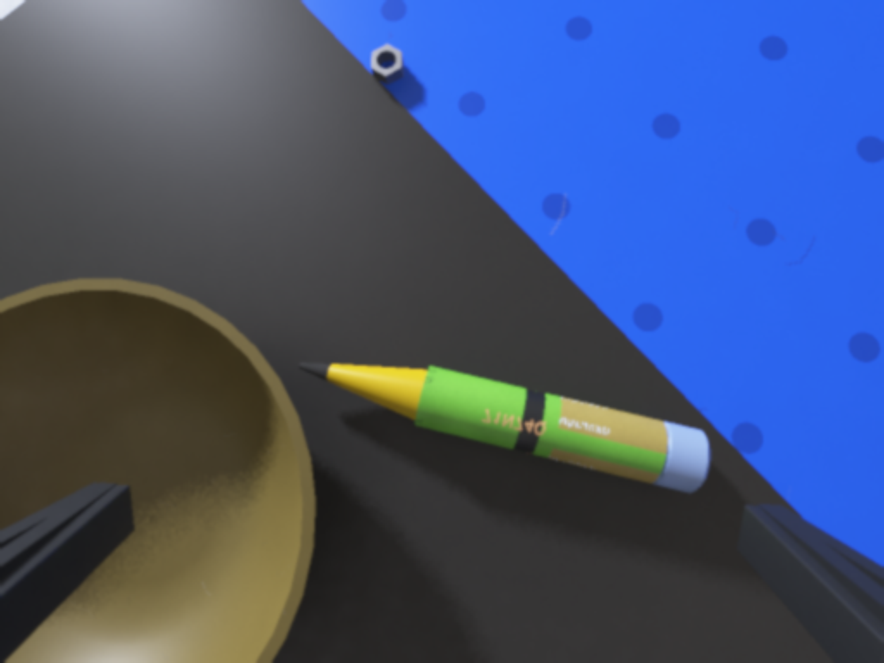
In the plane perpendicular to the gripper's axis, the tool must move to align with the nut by 0.02 metres left and 0.10 metres up.
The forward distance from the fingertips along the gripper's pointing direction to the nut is 0.11 metres.
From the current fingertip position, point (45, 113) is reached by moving 0.13 metres left, 0.08 metres up and 0.11 metres forward.
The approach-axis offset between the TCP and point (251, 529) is 0.05 metres.
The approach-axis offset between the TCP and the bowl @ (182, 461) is 0.06 metres.
